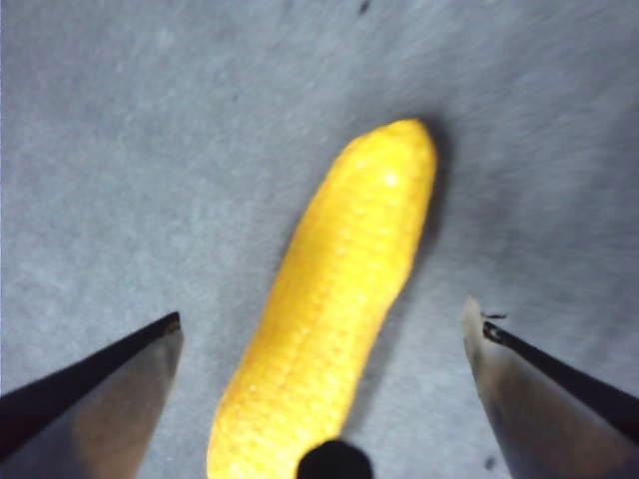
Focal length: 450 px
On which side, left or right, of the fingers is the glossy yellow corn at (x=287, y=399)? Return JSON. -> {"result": "left"}
